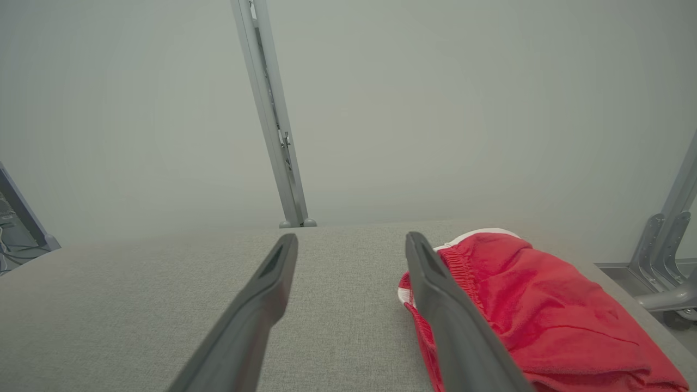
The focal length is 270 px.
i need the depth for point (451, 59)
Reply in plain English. The depth is 57.6 centimetres.
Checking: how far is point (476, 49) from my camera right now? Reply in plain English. I'd say 56.1 centimetres.
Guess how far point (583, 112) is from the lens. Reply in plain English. 57.9 centimetres.
